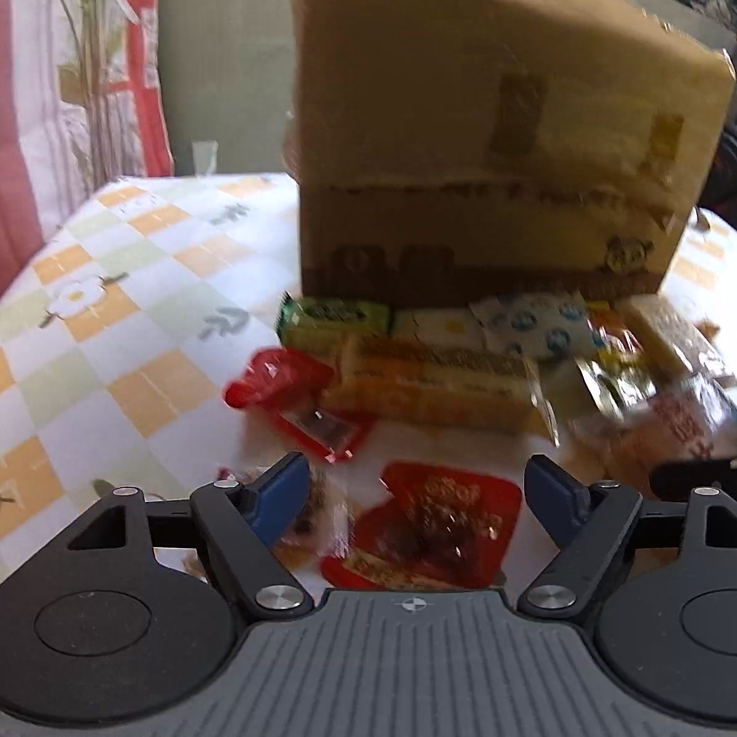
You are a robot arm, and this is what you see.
Report the longest visible dimension of the green packet. In cm, please. -> 6.7 cm
Looking at this photo, what's the depth of the green packet? In cm, please. -> 26.9 cm
